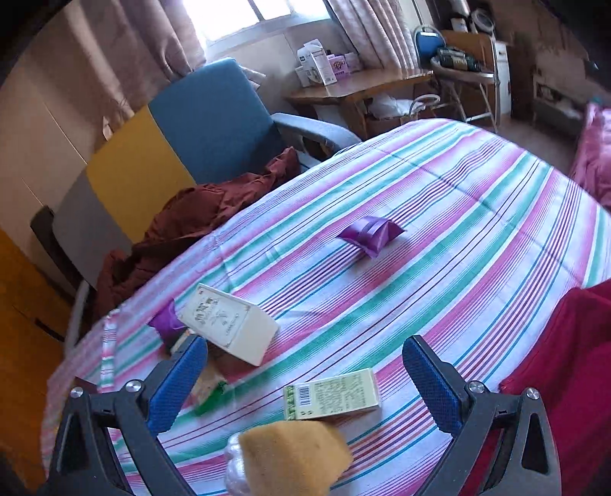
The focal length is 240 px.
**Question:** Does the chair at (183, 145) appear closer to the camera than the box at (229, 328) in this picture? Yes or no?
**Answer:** no

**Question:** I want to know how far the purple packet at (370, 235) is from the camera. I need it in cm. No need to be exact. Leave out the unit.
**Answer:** 23

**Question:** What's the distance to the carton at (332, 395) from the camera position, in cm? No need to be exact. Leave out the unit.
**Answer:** 15

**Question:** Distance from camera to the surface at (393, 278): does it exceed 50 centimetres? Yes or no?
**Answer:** no

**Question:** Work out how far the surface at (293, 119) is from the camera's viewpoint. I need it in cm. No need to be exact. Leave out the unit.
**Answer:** 70

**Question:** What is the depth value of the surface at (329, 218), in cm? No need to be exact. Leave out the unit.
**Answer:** 31

